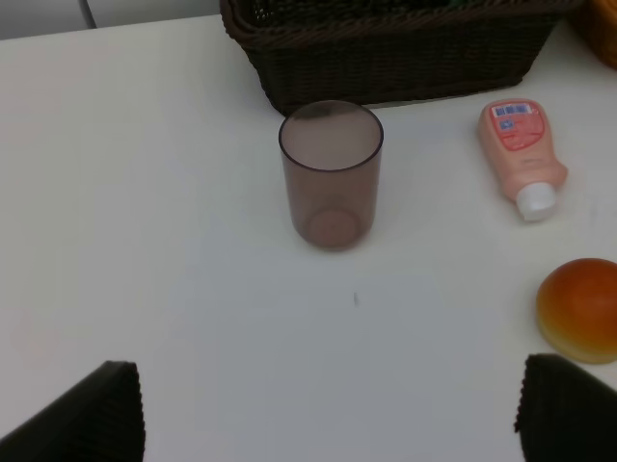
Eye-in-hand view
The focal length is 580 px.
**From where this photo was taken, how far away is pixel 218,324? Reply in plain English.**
Along the camera's viewing axis, pixel 218,324 is 401 mm out.

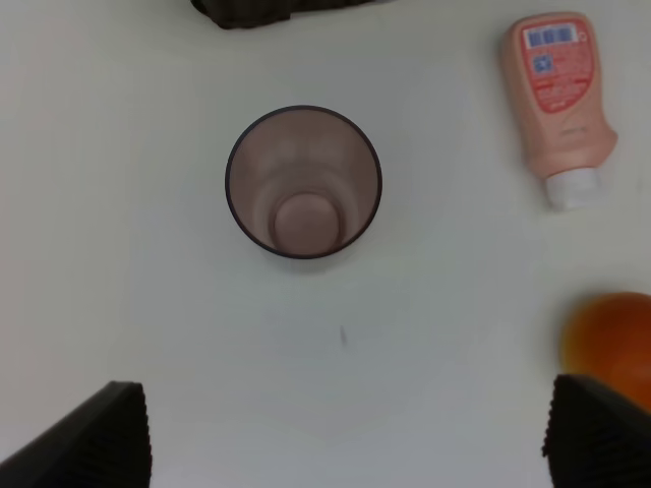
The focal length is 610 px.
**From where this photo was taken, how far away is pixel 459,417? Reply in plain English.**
Along the camera's viewing axis, pixel 459,417 is 342 mm out.

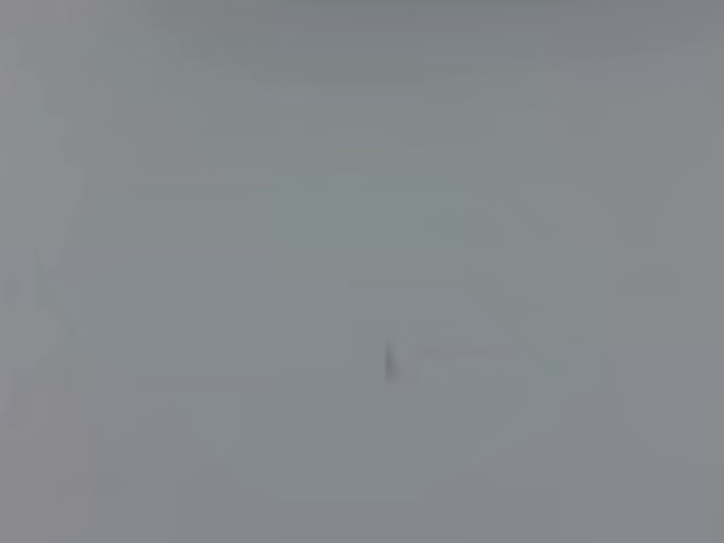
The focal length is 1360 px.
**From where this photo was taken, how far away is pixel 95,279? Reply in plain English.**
Along the camera's viewing axis, pixel 95,279 is 424 mm out.

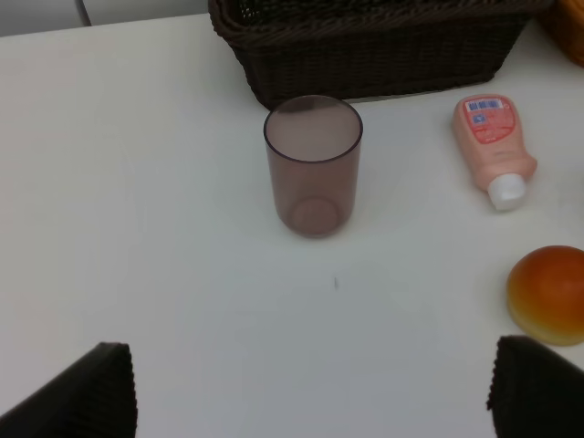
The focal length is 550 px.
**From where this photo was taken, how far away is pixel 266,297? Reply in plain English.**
Along the camera's viewing axis, pixel 266,297 is 405 mm out.

